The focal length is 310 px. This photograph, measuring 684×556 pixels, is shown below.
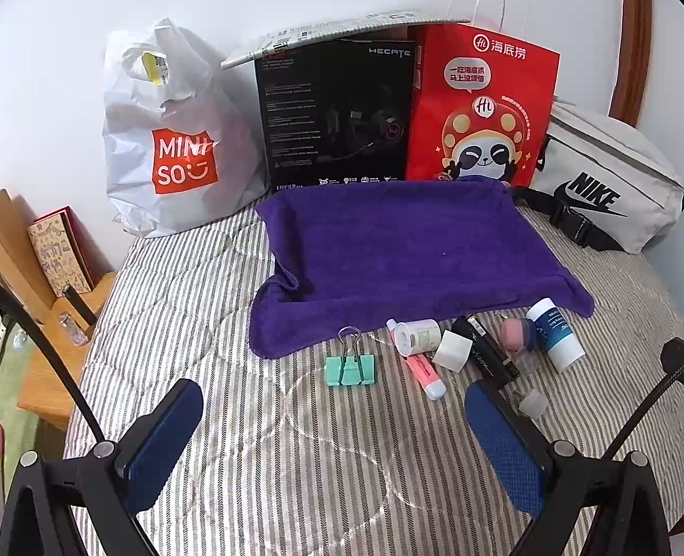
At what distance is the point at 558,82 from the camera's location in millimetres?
412

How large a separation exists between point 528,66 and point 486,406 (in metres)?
0.480

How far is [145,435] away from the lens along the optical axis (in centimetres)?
6.6

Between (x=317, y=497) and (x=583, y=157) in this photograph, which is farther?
(x=583, y=157)

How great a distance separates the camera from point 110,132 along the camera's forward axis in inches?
11.25

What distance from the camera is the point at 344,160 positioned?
439 millimetres

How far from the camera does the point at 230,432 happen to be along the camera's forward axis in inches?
9.03

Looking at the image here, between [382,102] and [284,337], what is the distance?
1.082 ft

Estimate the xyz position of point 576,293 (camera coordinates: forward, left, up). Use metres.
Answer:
(0.296, -0.279, -0.014)

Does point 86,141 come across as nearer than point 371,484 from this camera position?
No

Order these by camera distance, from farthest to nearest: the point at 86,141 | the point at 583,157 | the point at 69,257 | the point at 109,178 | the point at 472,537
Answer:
the point at 69,257, the point at 86,141, the point at 583,157, the point at 109,178, the point at 472,537

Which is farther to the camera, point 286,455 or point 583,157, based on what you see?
point 583,157

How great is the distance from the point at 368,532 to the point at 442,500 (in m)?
0.062

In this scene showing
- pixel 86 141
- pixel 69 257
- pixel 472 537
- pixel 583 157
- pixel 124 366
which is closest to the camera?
pixel 472 537

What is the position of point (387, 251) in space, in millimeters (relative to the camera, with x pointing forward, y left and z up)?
(372, -54, 32)

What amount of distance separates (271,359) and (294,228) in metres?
0.175

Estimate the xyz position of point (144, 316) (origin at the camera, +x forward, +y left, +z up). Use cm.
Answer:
(31.4, 23.3, -4.3)

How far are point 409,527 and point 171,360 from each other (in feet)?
0.871

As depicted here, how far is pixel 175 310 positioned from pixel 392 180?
361 mm

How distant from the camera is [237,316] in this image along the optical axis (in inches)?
12.39

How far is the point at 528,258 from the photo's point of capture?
0.359 meters

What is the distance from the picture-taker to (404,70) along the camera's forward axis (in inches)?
13.60

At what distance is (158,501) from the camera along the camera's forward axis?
6.98 inches
